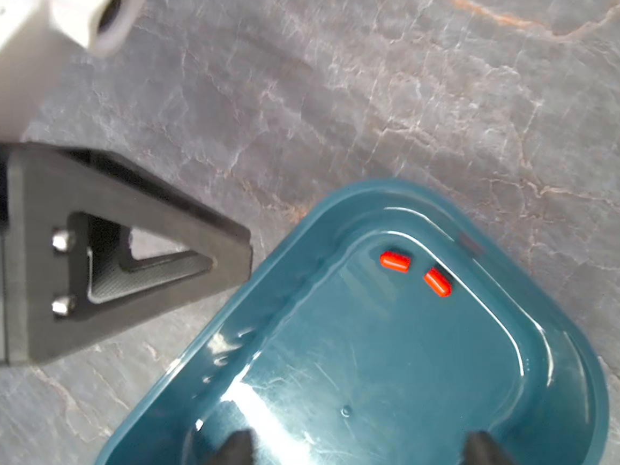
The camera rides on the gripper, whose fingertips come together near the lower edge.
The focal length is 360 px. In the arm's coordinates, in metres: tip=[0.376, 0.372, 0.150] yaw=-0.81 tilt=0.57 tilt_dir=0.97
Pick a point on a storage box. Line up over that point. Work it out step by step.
Storage box: pixel (367, 383)
Where the gripper would land: (383, 360)
Gap right in the picture ≈ -0.010 m
Gap up in the picture ≈ -0.013 m
Picture right, in the arm's axes = (cos(yaw), sin(yaw)) = (cos(-0.81), sin(-0.81)) = (0.689, -0.724)
Picture up, in the arm's axes = (-sin(yaw), cos(yaw)) = (0.724, 0.689)
Move = gap right * picture right + gap up * picture up = -0.010 * (0.689, -0.724) + (-0.013) * (0.724, 0.689) = (-0.016, -0.002) m
Goal = tip + move = (0.376, 0.372) + (-0.016, -0.002) = (0.360, 0.370) m
Distance to move = sqrt((-0.016)^2 + (-0.002)^2) = 0.016 m
Lined up already (within 0.02 m)? 0.016 < 0.02, so yes
